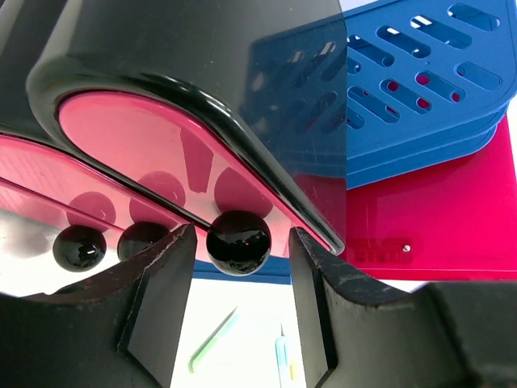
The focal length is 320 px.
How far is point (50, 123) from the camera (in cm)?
9.6
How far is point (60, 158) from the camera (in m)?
0.12
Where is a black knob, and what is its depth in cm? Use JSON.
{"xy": [239, 236], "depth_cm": 13.8}
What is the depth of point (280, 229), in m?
0.16
